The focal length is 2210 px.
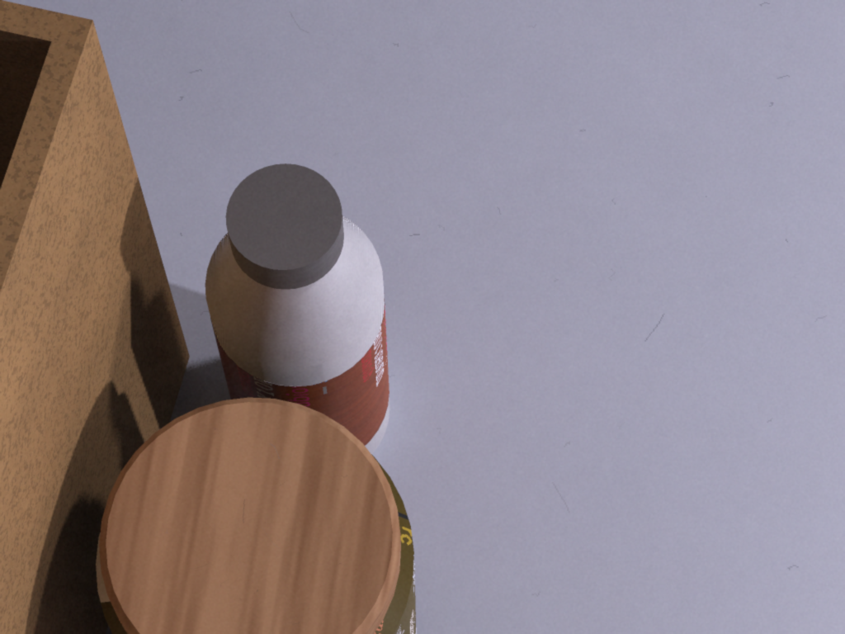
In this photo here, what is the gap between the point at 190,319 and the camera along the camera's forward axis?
71.8 centimetres

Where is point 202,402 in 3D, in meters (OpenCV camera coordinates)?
(-0.070, 0.027, 0.708)

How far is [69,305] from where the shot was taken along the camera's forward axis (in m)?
0.55

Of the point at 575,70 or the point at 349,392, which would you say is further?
the point at 575,70

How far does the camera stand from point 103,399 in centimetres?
60.6

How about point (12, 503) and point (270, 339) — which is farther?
point (270, 339)

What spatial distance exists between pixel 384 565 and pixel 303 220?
0.298 ft

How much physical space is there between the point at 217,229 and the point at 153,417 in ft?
0.27

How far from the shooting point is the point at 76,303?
1.813 feet

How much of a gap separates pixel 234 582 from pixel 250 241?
8.7 centimetres

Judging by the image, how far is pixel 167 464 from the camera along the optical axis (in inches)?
22.59

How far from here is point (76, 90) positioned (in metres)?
0.51

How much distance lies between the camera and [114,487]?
0.57 meters

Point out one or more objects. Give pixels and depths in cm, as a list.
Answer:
- bottle (300, 301): 58.3 cm

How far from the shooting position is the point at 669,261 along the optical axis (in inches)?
28.56

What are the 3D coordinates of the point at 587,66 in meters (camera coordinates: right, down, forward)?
(0.056, -0.085, 0.752)

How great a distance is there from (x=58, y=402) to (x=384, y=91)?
23.0 centimetres

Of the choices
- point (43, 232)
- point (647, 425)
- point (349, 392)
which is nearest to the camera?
point (43, 232)
